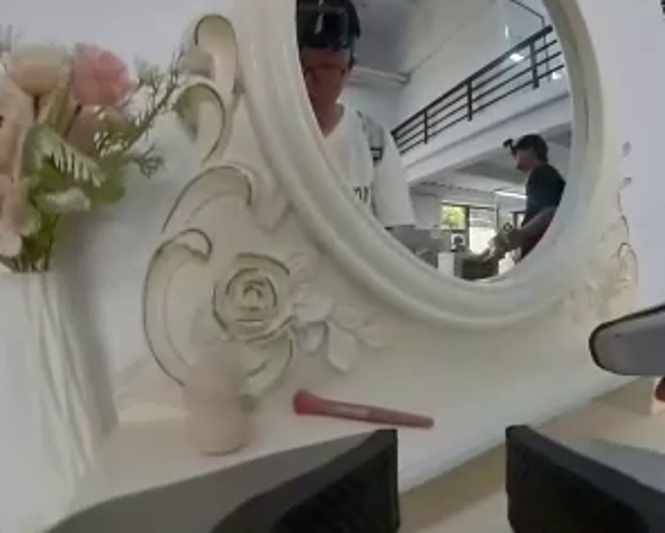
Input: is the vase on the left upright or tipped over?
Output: The white vase is upright, with flowers in it.
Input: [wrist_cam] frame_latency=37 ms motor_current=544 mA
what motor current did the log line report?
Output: It reported a motor current of 544 mA.
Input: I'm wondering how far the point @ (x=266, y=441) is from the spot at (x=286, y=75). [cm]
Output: roughly 28.4cm
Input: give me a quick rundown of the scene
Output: A cream vanity mirror with carved rose and scroll decoration stands behind a pale surface holding a reddish-pink brush, with flowers in a white vase on the left. The mirror reflects two people and a bright room with a black-railed upper level. Dark gripper jaws show along the bottom edge.
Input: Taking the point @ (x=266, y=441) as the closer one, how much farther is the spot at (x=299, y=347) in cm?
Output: roughly 4.8cm
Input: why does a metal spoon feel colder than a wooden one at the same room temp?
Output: Metal conducts heat away from your hand faster than wood does, so it feels colder.
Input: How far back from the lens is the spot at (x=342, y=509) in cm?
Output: roughly 6.9cm
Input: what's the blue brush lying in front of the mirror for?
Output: The brush-like thing there is reddish-pink, not blue, and it looks like a makeup brush.
